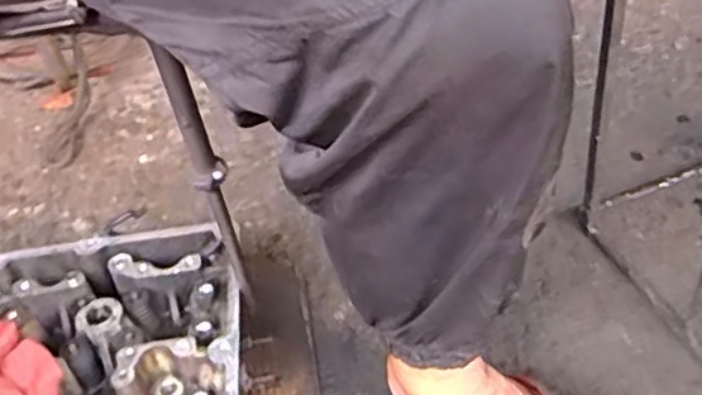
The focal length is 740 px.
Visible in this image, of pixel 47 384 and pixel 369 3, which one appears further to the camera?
pixel 47 384

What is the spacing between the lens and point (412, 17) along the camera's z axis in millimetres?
258

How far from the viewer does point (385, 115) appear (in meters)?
0.294

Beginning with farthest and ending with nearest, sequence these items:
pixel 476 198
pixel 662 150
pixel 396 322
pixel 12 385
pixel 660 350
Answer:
pixel 662 150 > pixel 660 350 > pixel 12 385 > pixel 396 322 > pixel 476 198

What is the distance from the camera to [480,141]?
0.320 meters

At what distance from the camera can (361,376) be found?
67.4 centimetres

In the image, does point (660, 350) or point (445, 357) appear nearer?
point (445, 357)

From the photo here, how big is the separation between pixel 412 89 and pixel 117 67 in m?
0.907

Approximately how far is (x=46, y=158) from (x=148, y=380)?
0.488m

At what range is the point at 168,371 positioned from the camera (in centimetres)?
58.6

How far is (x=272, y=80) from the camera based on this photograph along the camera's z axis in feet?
0.989

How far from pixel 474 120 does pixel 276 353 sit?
0.434m

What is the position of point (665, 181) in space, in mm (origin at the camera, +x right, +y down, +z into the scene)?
(352, -18, 803)

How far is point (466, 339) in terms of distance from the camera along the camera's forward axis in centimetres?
45.9

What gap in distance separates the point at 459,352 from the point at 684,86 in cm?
64.9

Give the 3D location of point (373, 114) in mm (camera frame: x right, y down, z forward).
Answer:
(9, -33, 295)

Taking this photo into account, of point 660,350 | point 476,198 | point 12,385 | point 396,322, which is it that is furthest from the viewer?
point 660,350

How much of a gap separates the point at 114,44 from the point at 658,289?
83.3 centimetres

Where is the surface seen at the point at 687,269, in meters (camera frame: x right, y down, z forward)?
(0.337, 0.071, 0.719)

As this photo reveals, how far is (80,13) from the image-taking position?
1.340 ft

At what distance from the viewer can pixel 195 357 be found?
56.6 centimetres

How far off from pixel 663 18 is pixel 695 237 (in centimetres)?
46.7

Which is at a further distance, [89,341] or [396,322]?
[89,341]
